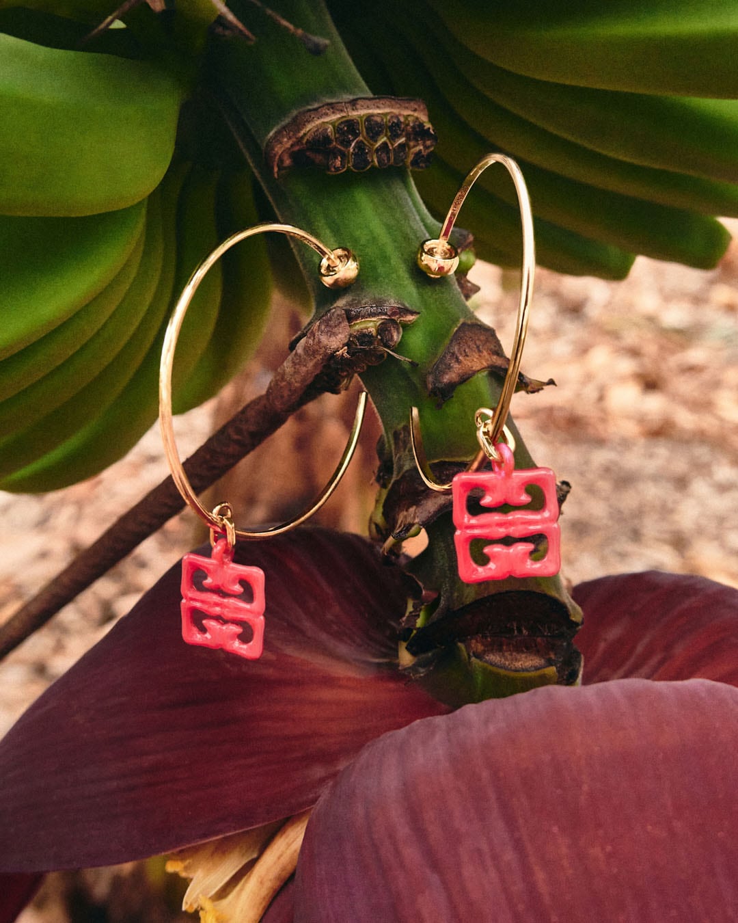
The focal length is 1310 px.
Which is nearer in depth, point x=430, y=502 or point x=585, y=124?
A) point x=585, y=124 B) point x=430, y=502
B)
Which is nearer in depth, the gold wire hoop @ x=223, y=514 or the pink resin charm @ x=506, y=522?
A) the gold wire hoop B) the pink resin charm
B)
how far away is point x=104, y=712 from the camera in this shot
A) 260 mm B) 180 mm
A)
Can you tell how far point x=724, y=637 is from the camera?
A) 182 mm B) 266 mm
B)
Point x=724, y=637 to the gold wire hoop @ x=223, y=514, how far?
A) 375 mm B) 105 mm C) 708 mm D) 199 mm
B)
